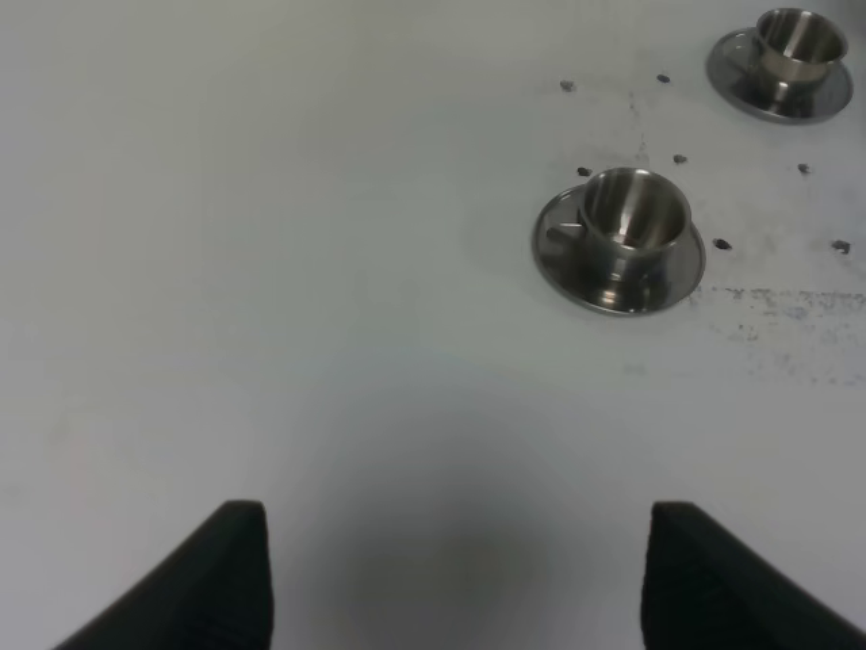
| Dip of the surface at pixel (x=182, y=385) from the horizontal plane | 0 degrees |
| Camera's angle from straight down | 34 degrees |
